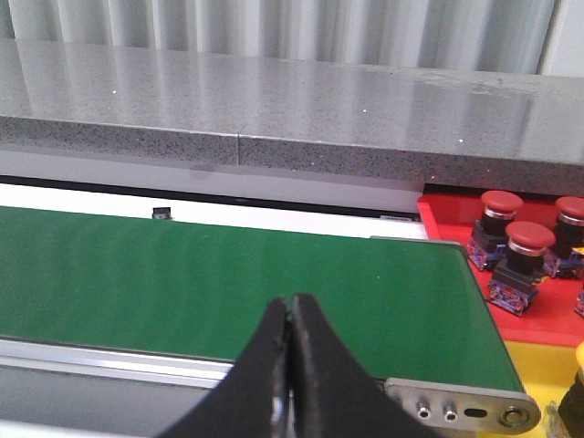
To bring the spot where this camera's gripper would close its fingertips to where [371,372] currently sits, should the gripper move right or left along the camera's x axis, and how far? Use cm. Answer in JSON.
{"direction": "right", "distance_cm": 4.3}

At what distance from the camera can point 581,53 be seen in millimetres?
965

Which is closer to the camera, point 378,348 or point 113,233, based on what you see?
point 378,348

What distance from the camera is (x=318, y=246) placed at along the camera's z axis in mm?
361

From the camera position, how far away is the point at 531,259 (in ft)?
1.23

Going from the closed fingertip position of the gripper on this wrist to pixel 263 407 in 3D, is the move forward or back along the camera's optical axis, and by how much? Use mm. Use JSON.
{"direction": "back", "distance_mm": 49}

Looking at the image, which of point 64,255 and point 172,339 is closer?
point 172,339

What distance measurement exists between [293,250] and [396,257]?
80mm

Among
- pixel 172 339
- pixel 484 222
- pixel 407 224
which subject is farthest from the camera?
pixel 407 224

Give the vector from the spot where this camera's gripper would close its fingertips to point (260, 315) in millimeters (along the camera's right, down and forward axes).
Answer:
(-21, 36, 169)

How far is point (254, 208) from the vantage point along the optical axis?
0.56 meters

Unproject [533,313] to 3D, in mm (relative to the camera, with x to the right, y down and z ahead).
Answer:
(216, 93, 400)

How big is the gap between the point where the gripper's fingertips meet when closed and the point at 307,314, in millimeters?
18

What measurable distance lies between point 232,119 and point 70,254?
0.29 m

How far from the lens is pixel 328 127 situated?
1.841 feet

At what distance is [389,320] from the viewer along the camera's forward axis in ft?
0.94

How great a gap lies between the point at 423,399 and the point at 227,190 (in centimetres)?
38.9

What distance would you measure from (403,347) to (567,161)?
347mm

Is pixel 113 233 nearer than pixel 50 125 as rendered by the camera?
Yes

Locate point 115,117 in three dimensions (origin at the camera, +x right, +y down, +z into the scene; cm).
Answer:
(-21.6, -11.4, 56.4)

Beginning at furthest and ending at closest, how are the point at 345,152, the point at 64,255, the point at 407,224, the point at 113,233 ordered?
the point at 407,224, the point at 345,152, the point at 113,233, the point at 64,255

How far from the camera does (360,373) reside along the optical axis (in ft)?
0.26

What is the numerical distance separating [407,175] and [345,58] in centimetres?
63.8

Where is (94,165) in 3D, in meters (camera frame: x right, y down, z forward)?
(-0.251, -0.055, 0.584)

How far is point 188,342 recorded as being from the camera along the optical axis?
26.2cm

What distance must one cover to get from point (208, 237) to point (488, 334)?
214mm

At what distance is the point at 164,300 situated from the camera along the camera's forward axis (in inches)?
11.59
